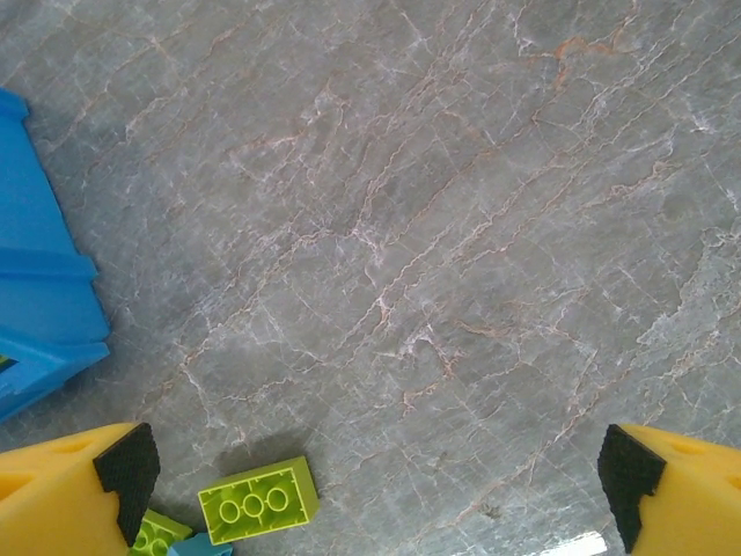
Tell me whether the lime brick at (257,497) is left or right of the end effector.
Left.
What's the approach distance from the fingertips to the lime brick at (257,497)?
10.8 centimeters.
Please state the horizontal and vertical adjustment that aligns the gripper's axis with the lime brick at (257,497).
Left: 6.8 centimeters and down: 15.6 centimeters.
